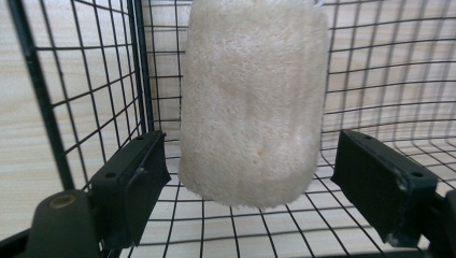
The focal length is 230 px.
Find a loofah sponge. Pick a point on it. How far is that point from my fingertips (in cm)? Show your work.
Where the fingertips would meet: pixel (248, 144), depth ≈ 11.4 cm
Loofah sponge: pixel (255, 60), depth ≈ 7.8 cm
Ahead = object depth − fingertip depth = 7.8 − 11.4 = -3.6 cm
Right of the fingertips ≈ 0.0 cm
Down from the fingertips ≈ -3.0 cm
Distance = √(ahead² + right² + down²) = √((-3.6)² + 0.0² + (-3.0)²) = 4.7 cm
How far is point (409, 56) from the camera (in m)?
0.144
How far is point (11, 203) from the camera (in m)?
0.154
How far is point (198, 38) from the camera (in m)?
0.084
